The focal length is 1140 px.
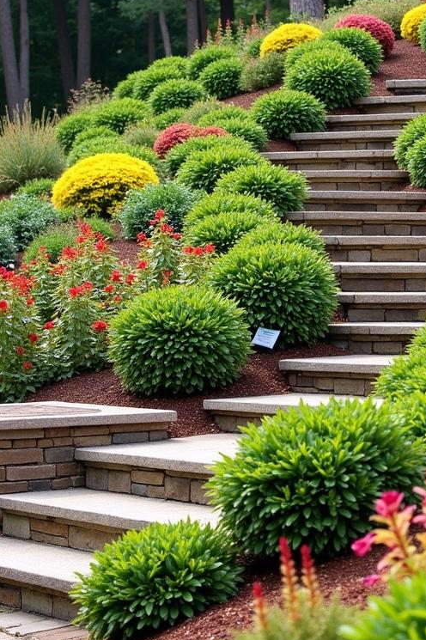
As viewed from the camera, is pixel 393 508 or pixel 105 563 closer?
pixel 393 508

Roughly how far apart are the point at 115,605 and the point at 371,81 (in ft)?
32.2

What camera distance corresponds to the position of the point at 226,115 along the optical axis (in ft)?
39.6

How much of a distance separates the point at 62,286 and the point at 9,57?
2013 cm

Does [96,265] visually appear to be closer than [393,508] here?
No

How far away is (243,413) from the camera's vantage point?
6472 mm

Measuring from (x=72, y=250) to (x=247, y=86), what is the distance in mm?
6382

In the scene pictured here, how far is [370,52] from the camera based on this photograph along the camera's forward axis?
13260mm

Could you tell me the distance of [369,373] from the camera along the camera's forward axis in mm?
6730

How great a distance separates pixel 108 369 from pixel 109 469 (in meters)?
1.57

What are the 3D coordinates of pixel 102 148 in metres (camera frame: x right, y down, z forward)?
(-1.16, -1.81, 12.26)

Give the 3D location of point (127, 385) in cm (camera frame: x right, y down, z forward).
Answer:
(-52, 40, 696)

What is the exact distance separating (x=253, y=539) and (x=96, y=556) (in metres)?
0.60

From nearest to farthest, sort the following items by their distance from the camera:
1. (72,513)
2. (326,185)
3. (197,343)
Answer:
(72,513), (197,343), (326,185)

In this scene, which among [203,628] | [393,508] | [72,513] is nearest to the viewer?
[393,508]

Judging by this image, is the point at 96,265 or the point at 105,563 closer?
the point at 105,563

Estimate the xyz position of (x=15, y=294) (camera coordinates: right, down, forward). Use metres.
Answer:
(-1.26, -0.16, 7.40)

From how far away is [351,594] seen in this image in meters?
3.69

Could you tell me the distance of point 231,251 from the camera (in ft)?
25.1

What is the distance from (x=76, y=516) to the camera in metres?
5.57

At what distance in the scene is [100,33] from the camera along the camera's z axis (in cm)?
3605

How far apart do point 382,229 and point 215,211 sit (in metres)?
1.52

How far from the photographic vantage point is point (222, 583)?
166 inches
